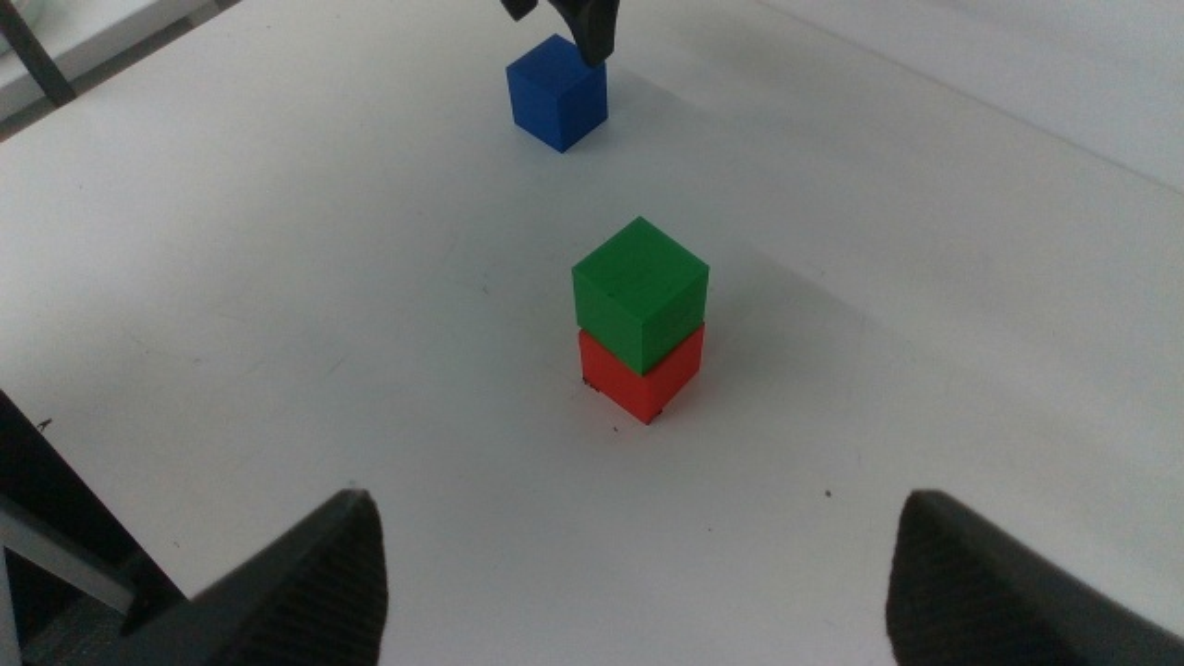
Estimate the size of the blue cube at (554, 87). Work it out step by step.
True span ≈ 6.8 cm
Edges: (529, 53), (589, 133)
Span in pixels = √((589 − 529)² + (133 − 53)²) = 100 px
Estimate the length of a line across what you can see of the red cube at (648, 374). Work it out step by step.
True span ≈ 6.3 cm
Edges: (586, 377), (695, 373)
Span in pixels = √((695 − 586)² + (377 − 373)²) = 109 px
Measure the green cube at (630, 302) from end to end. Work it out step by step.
True span ≈ 6.5 cm
Edges: (596, 337), (683, 249)
Span in pixels = √((683 − 596)² + (337 − 249)²) = 124 px
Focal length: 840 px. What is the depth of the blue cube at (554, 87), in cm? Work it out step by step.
Distance from the camera = focal length × true span / span in pixels = 840 × 6.8 / 100 = 57.1 cm
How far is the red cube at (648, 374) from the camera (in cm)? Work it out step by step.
Distance from the camera = focal length × true span / span in pixels = 840 × 6.3 / 109 = 48.6 cm
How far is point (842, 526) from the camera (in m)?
0.44
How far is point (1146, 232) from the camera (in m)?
0.54
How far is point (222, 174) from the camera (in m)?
0.59
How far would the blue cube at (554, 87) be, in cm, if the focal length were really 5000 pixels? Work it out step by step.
Distance from the camera = focal length × true span / span in pixels = 5000 × 6.8 / 100 = 340.0 cm
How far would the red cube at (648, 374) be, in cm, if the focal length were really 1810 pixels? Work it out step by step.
Distance from the camera = focal length × true span / span in pixels = 1810 × 6.3 / 109 = 104.6 cm
